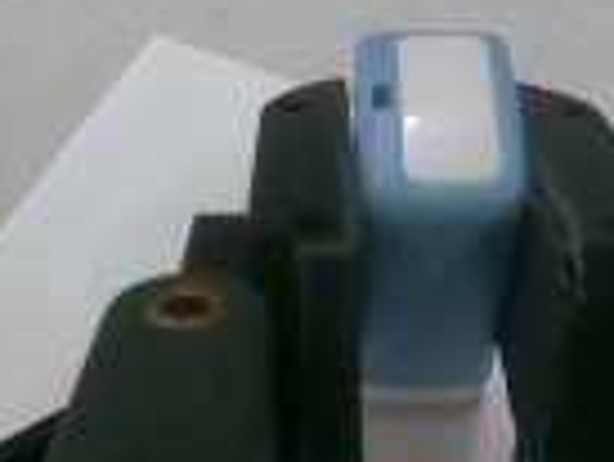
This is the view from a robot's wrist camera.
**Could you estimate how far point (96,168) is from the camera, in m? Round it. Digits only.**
0.15

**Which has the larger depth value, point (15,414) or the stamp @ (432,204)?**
point (15,414)

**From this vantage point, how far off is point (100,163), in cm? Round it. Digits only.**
15

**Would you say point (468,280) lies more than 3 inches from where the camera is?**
yes

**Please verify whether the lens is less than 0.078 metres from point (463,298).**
no

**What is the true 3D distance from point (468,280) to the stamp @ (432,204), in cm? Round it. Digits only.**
1

